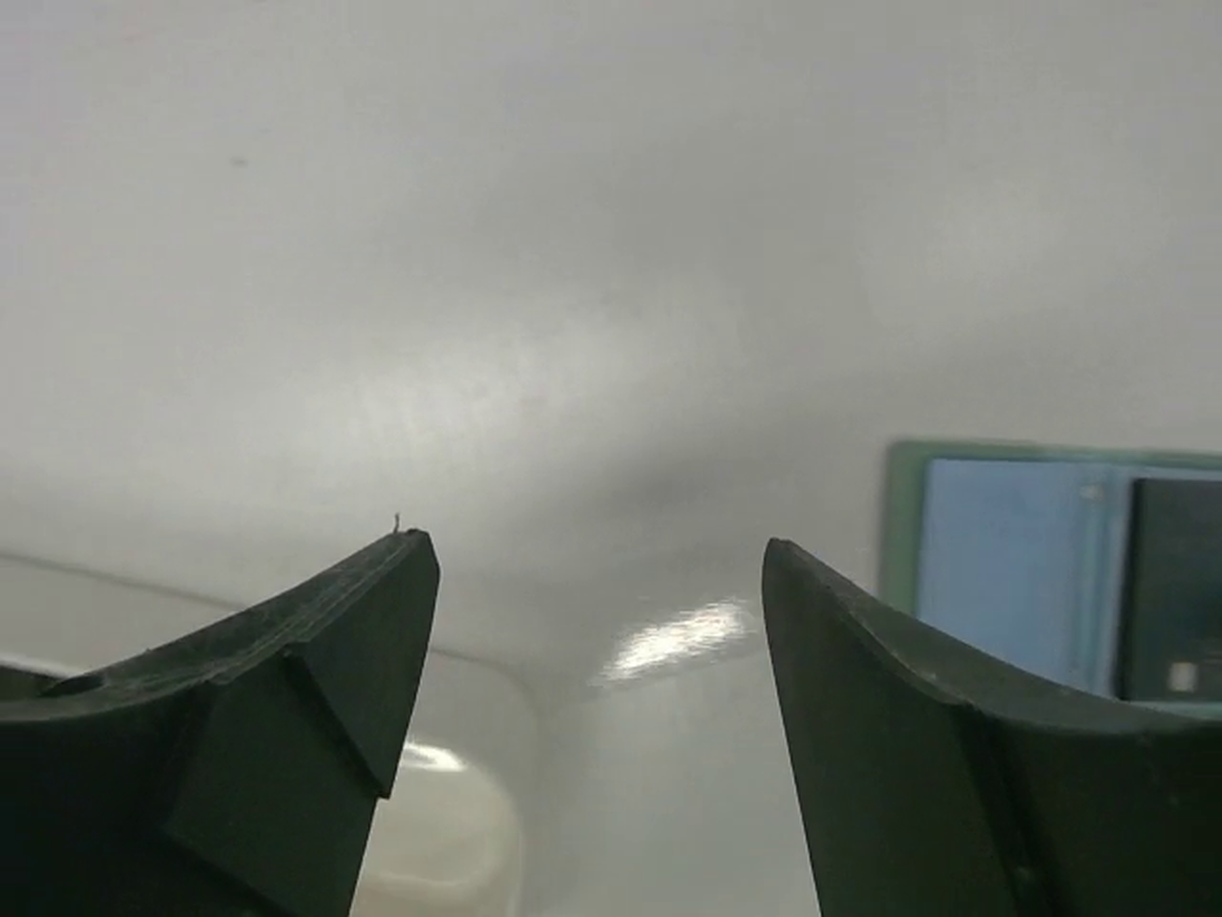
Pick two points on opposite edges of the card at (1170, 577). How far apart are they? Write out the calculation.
True span ≈ 8.5 cm
Endpoints: (1168, 701), (1172, 481)
Apparent span = sqrt((1172 - 1168)^2 + (701 - 481)^2) = 220 px
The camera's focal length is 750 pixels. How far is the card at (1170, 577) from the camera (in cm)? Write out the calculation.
Distance = focal length * true span / apparent span = 750 * 8.5 / 220 = 29.0 cm
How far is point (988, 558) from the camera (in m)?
0.286
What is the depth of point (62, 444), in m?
0.288
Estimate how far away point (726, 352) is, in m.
0.286
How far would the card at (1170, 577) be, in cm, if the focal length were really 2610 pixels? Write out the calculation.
Distance = focal length * true span / apparent span = 2610 * 8.5 / 220 = 100.8 cm
